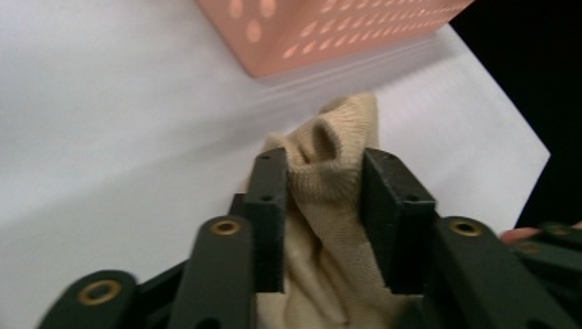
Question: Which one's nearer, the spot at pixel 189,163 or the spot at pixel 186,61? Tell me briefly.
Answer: The spot at pixel 189,163, it seems.

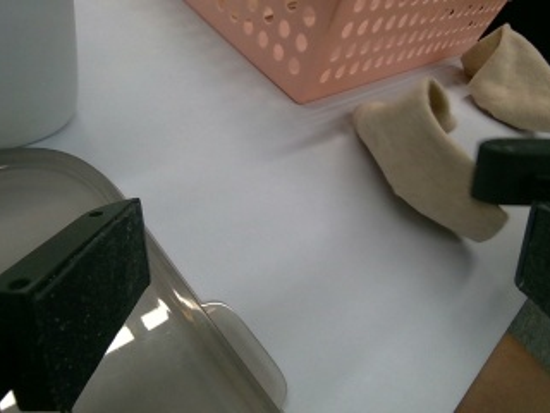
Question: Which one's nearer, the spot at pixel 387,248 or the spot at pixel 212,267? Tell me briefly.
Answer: The spot at pixel 212,267, it seems.

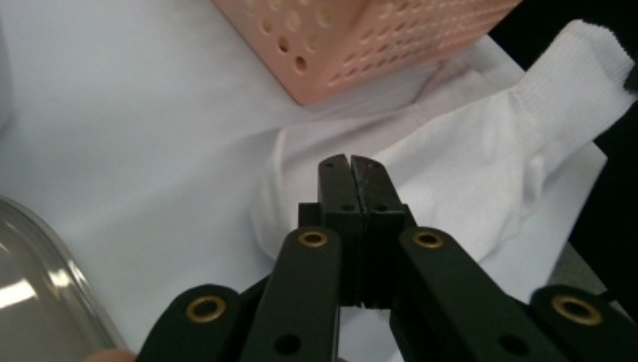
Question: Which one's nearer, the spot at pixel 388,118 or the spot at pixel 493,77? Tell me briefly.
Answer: The spot at pixel 388,118, it seems.

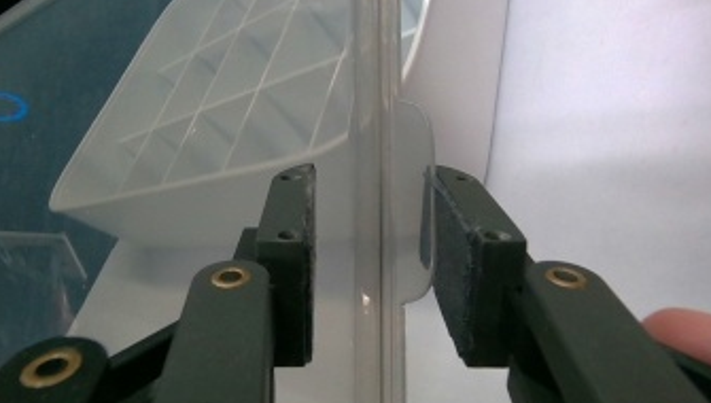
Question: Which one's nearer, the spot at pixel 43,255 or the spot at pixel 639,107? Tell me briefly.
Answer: The spot at pixel 639,107, it seems.

